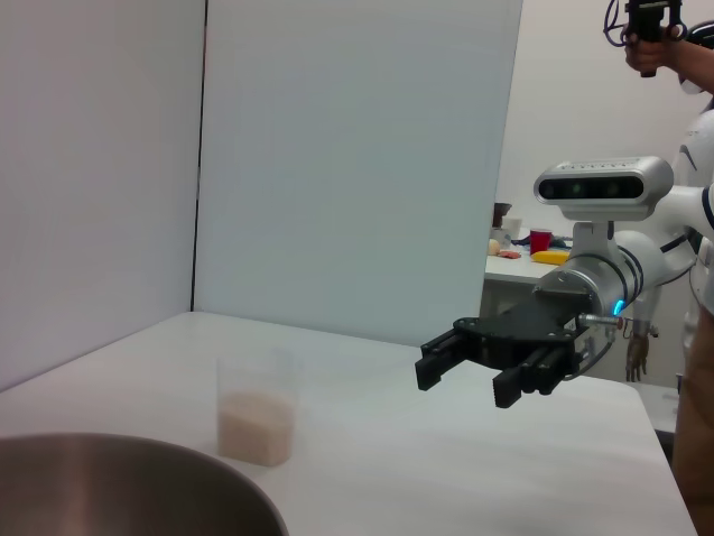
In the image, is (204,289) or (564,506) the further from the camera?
(204,289)

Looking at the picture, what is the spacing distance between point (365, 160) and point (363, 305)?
0.192 meters

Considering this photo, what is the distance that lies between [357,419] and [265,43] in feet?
1.677

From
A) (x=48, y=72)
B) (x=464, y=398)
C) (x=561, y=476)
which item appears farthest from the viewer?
(x=464, y=398)

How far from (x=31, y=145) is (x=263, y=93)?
1.117 feet

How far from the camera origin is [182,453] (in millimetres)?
413

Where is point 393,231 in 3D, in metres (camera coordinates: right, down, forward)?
(0.048, -0.048, 0.889)

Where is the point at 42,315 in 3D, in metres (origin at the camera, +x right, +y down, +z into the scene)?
(-0.311, 0.047, 0.676)

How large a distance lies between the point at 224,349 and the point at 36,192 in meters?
0.280

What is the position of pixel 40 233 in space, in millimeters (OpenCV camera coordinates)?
(-304, -33, 658)

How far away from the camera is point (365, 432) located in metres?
0.619

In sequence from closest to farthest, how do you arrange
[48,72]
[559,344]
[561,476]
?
1. [559,344]
2. [561,476]
3. [48,72]

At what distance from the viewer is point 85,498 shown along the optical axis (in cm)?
40.8

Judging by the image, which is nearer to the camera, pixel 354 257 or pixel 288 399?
pixel 288 399

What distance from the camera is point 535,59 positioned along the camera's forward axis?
7.594 feet

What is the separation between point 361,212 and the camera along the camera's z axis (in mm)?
895

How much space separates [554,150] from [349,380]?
1822 mm

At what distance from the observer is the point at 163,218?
867mm

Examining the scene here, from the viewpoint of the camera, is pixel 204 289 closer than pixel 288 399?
No

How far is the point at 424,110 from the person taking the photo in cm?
85.4

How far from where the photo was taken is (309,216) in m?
0.913

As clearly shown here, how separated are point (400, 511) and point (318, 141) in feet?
1.741

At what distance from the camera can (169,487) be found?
41.2 centimetres
